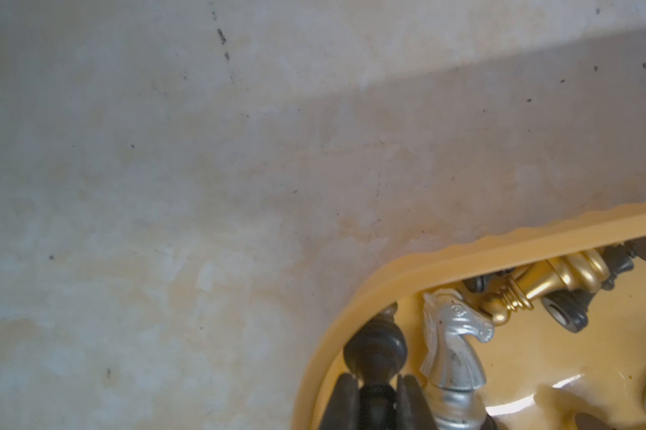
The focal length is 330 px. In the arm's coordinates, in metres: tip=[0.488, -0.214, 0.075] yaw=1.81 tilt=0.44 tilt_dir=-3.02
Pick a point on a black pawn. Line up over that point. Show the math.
Black pawn: pixel (376, 348)
Going straight down, the gripper lands at: (364, 380)
Offset right in the picture ≈ 0.003 m
Offset up in the picture ≈ 0.008 m
Picture right, in the arm's axes = (cos(yaw), sin(yaw)) = (cos(1.81), sin(1.81)) = (-0.237, 0.972)
Picture up, in the arm's axes = (-sin(yaw), cos(yaw)) = (-0.972, -0.237)
Move = offset right × picture right + offset up × picture up = 0.003 × (-0.237, 0.972) + 0.008 × (-0.972, -0.237) = (-0.008, 0.001) m
Target = tip + move = (0.488, -0.214) + (-0.008, 0.001) = (0.480, -0.213) m
Distance to move = √((-0.008)² + 0.001²) = 0.008 m
Lined up before the move (within 0.02 m)? 0.008 < 0.02, so yes
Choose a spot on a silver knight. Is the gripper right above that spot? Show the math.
Silver knight: pixel (451, 346)
Going straight down, the gripper lands at: (364, 380)
Offset right in the picture ≈ 0.039 m
Offset up in the picture ≈ -0.010 m (as if seen from straight overhead; perspective puts the point's pixel above the landing spot)
Picture right, in the arm's axes = (cos(yaw), sin(yaw)) = (cos(1.81), sin(1.81)) = (-0.237, 0.972)
Picture up, in the arm's axes = (-sin(yaw), cos(yaw)) = (-0.972, -0.237)
Move = offset right × picture right + offset up × picture up = 0.039 × (-0.237, 0.972) + (-0.010) × (-0.972, -0.237) = (0.000, 0.040) m
Target = tip + move = (0.488, -0.214) + (0.000, 0.040) = (0.488, -0.174) m
Distance to move = √(0.000² + 0.040²) = 0.040 m
Lined up (within 0.02 m)? 0.040 ≥ 0.02, so no
